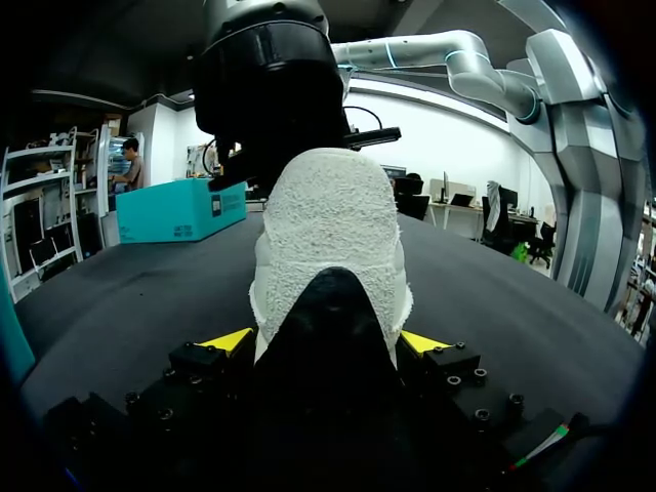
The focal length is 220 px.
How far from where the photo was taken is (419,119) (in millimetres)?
2807

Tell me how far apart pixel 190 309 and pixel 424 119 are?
3858 millimetres

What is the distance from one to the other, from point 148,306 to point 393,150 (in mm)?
3450

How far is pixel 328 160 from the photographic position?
0.091 m

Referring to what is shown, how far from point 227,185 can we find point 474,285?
287mm

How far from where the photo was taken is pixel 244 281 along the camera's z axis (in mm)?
238

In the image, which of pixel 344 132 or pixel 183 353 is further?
pixel 344 132

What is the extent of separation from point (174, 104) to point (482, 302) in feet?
14.892

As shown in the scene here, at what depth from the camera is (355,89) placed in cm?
262.8

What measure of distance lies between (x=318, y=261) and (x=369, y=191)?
1.48 inches

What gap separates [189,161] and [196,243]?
3543mm

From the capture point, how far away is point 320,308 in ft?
0.249

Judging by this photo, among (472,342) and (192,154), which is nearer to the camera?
(472,342)

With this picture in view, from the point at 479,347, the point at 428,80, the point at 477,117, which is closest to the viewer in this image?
the point at 479,347

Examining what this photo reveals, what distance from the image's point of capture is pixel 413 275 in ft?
0.860

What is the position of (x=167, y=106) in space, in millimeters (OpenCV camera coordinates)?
(-2716, -2486, 2302)

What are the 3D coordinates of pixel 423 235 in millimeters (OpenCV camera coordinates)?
(244, -40, 505)

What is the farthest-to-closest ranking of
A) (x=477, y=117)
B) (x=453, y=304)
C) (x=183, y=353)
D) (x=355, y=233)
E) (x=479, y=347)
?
(x=477, y=117) → (x=453, y=304) → (x=479, y=347) → (x=355, y=233) → (x=183, y=353)

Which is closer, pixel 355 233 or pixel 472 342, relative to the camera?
pixel 355 233

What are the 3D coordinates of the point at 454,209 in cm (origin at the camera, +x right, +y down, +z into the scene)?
(188.5, -61.4, 274.9)

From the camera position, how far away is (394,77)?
2283mm

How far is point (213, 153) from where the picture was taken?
2878 millimetres

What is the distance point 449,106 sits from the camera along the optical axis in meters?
2.525
